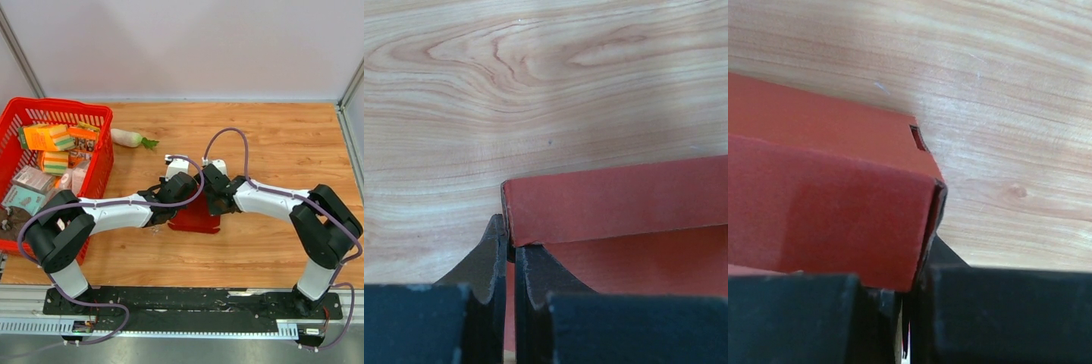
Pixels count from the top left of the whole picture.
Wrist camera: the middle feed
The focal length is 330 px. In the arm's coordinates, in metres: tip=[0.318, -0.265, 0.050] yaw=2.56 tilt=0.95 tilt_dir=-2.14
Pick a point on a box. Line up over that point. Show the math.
Box: at (673, 196)
Where the gripper would land: (512, 219)
Error right in the picture ≈ 0.053 m
Error up in the picture ≈ 0.012 m
Picture right, in the arm's axes = (cos(yaw), sin(yaw)) = (cos(2.56), sin(2.56)) = (-0.836, 0.549)
Picture up, in the arm's axes = (-sin(yaw), cos(yaw)) = (-0.549, -0.836)
Move = error right × picture right + error up × picture up = 0.053 × (-0.836, 0.549) + 0.012 × (-0.549, -0.836) = (-0.051, 0.019) m
Target = tip + move = (0.318, -0.265) + (-0.051, 0.019) = (0.267, -0.246) m
Length of the move = √((-0.051)² + 0.019²) = 0.054 m
Lined up before the move (within 0.02 m)? 0.054 ≥ 0.02, so no
